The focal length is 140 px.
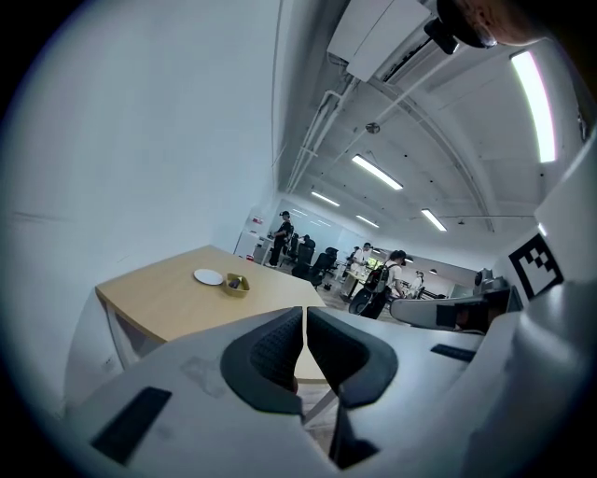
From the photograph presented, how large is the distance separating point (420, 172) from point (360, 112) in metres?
1.96

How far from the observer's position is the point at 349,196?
4.92 m

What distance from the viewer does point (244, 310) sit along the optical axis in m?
0.53

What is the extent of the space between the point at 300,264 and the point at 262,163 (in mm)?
1769

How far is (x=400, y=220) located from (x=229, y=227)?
6.08 meters

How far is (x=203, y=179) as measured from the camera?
66.9 centimetres

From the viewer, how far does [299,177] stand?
3790 millimetres

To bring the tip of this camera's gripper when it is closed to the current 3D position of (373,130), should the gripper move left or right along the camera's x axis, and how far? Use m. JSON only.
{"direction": "right", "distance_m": 0.926}

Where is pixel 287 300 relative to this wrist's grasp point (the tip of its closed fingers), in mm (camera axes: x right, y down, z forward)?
(-82, 309, 675)

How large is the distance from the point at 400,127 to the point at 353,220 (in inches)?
137.80

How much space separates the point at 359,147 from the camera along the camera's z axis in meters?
2.75

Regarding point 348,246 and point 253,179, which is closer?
point 253,179

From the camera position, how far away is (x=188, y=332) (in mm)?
295

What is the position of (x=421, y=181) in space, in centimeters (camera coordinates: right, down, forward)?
(301.7, -142.6, 274.6)

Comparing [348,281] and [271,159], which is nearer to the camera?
[271,159]

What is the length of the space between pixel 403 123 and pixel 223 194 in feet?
9.73

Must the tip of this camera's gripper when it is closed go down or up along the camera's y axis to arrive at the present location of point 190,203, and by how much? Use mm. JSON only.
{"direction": "up", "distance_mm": 246}

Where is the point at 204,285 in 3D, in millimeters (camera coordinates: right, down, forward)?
(-439, 215, 557)

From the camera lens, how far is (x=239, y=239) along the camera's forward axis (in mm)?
2175

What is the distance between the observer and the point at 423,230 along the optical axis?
4.51 metres

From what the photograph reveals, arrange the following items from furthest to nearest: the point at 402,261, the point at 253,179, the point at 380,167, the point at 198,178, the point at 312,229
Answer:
1. the point at 312,229
2. the point at 380,167
3. the point at 402,261
4. the point at 253,179
5. the point at 198,178

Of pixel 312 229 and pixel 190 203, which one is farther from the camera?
pixel 312 229

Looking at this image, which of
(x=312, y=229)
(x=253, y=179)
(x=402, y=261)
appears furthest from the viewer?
(x=312, y=229)

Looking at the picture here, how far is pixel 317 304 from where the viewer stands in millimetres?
879

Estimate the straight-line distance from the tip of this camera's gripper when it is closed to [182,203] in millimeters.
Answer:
785

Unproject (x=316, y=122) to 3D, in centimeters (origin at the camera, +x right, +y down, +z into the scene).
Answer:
(22.3, -159.6, 161.4)

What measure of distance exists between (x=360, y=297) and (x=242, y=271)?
1.75 metres
